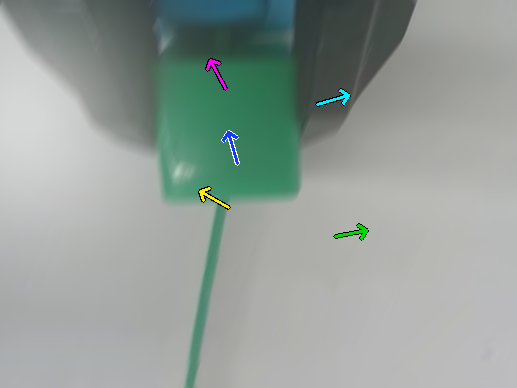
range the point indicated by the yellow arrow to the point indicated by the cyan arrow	3 cm
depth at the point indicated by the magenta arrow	8 cm
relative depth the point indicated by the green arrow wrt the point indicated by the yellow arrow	3 cm
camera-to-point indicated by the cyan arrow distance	7 cm
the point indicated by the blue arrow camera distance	8 cm
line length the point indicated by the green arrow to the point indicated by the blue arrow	6 cm
